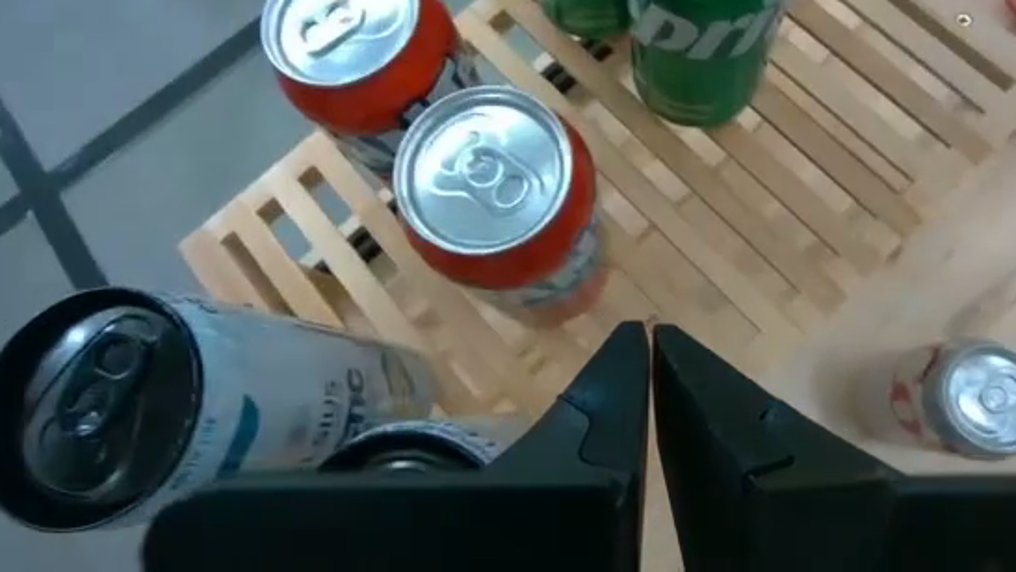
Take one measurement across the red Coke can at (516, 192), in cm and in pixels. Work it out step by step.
Actual size ≈ 5.8 cm
Edge pixels: (462, 284), (560, 119)
Apparent size = √((560 - 462)² + (284 - 119)²) = 192 px
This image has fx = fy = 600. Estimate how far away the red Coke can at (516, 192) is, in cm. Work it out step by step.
Depth = focal length × actual size / apparent size = 600 × 5.8 / 192 = 18.1 cm
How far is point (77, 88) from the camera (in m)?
1.587
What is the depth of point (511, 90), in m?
0.185
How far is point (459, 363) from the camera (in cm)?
28.5
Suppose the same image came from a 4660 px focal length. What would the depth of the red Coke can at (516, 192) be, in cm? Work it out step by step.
Depth = focal length × actual size / apparent size = 4660 × 5.8 / 192 = 140.8 cm
